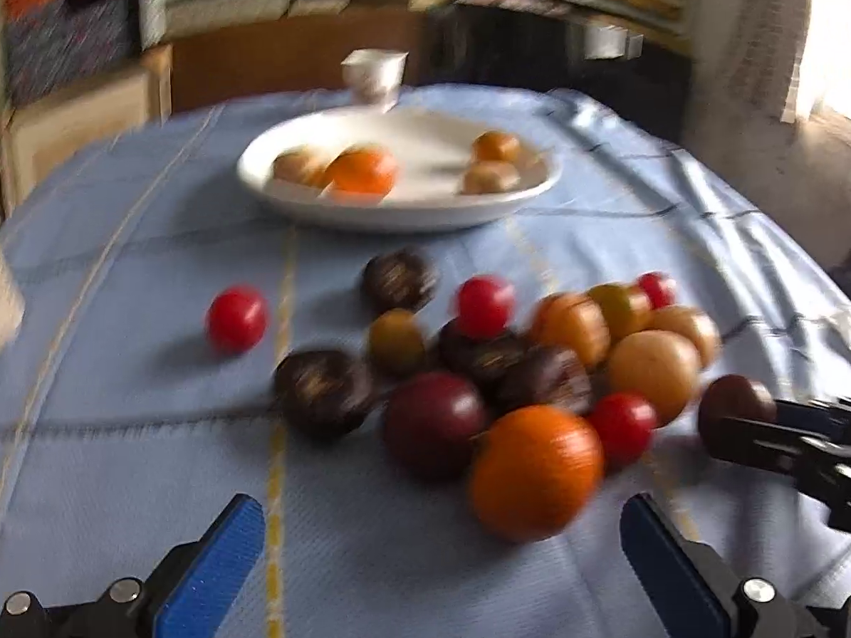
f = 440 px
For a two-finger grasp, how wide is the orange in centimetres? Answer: about 4.0 cm
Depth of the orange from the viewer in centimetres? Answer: about 12.7 cm
